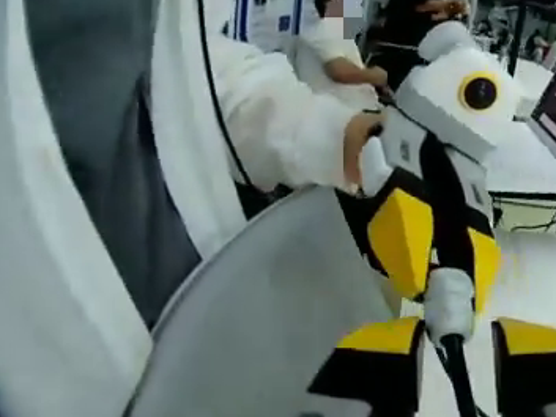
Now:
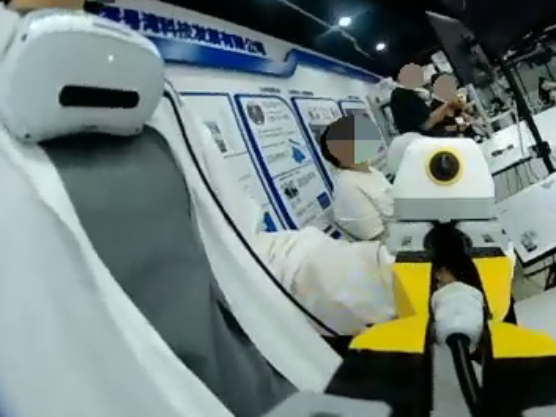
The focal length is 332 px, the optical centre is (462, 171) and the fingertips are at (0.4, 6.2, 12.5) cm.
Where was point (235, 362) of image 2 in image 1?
[131, 184]
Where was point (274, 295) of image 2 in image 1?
[206, 114]
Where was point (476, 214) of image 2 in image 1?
[471, 151]
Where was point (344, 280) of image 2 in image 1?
[294, 131]
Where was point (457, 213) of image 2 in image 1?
[455, 138]
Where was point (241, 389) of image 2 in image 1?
[128, 223]
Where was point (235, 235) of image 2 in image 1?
[198, 28]
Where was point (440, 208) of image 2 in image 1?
[445, 125]
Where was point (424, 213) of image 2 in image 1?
[427, 119]
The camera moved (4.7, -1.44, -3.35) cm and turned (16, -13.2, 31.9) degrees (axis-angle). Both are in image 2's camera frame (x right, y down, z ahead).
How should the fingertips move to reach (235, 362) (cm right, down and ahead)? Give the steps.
Same point in image 1: (131, 184)
Lens distortion: too large to triangulate
Estimated depth: about 18.3 cm
Right of the camera: about -17.8 cm
Down from the camera: about 15.1 cm
From the fingertips = (right, down, depth) - fingertips = (-17.8, 15.1, 18.3) - (0.4, 6.2, 12.5) = (-18.2, 8.9, 5.8) cm
Between the fingers? no
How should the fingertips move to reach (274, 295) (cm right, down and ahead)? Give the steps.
Same point in image 1: (206, 114)
Lens distortion: too large to triangulate
Estimated depth: about 26.7 cm
Right of the camera: about -18.0 cm
Down from the camera: about 11.9 cm
From the fingertips = (right, down, depth) - fingertips = (-18.0, 11.9, 26.7) - (0.4, 6.2, 12.5) = (-18.4, 5.7, 14.2) cm
Between the fingers? no
